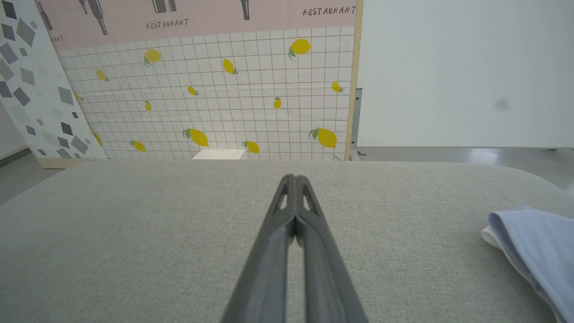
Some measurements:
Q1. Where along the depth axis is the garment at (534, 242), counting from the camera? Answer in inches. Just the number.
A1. 8.1

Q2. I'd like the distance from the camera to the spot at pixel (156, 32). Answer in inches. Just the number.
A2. 32.6

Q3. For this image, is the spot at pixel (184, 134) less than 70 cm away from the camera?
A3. nope

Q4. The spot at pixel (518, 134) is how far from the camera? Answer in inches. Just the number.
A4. 39.0

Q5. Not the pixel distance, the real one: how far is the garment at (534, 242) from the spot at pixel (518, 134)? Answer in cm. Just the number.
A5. 115.8

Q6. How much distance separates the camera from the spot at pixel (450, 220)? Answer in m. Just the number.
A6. 0.286

